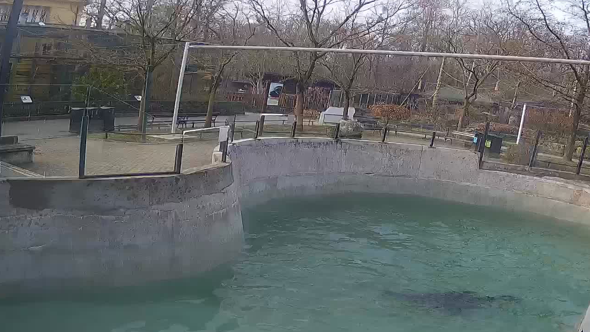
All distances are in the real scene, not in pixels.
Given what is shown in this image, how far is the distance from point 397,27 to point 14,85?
24.7 meters

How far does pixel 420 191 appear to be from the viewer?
2208 cm

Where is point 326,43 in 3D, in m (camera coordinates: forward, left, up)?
(30.38, -1.52, 5.83)

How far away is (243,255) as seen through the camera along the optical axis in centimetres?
1368

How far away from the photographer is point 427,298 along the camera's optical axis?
12.0 m

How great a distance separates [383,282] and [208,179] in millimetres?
4073

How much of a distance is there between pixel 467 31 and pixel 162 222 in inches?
1724

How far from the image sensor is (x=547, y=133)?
101 ft

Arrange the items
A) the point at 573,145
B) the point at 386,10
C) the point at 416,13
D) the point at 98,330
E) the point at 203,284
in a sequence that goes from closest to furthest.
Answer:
1. the point at 98,330
2. the point at 203,284
3. the point at 573,145
4. the point at 386,10
5. the point at 416,13

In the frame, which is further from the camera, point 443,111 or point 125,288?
point 443,111

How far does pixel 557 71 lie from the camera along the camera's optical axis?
3866 cm

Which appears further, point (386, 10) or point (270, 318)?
point (386, 10)

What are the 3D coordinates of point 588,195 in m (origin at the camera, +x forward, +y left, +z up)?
(19.71, -9.37, -0.93)

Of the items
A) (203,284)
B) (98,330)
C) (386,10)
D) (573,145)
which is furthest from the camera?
(386,10)

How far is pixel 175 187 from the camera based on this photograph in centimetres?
1167

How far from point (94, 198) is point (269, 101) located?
20115mm

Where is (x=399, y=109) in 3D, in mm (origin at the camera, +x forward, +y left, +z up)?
(34975, -5808, 3098)

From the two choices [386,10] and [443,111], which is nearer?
[386,10]

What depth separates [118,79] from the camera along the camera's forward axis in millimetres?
24533

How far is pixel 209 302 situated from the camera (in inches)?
433

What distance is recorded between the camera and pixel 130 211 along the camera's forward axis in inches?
436

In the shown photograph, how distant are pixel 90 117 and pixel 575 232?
14399mm

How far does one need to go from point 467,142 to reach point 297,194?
26.8 feet
